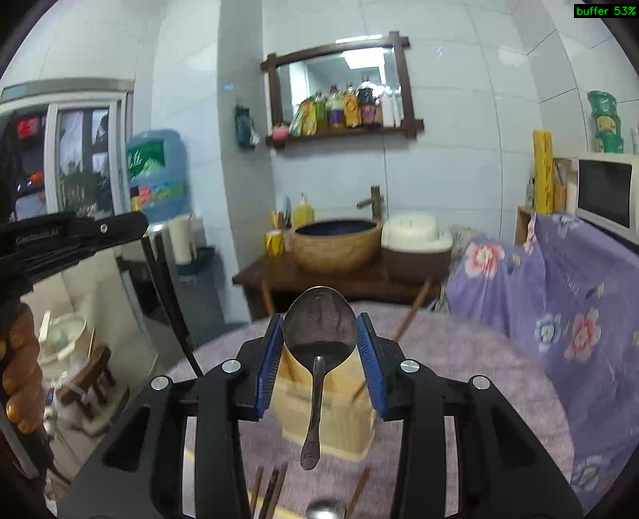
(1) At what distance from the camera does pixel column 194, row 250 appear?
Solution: 33.6 in.
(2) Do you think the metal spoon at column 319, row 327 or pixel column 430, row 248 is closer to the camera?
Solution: The metal spoon at column 319, row 327.
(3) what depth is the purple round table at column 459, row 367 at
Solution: 15.0 in.
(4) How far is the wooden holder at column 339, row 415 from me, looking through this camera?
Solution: 8.6 in.
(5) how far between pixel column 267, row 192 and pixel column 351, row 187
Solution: 16.9 in.
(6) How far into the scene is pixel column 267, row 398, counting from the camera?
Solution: 2.9 in.
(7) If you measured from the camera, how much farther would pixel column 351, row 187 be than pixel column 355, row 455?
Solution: 35.7 in.
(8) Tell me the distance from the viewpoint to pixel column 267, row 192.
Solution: 48.3 in.
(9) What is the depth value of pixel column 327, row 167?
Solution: 45.8 in.
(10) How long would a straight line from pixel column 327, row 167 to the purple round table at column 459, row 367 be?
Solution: 41.3 in.
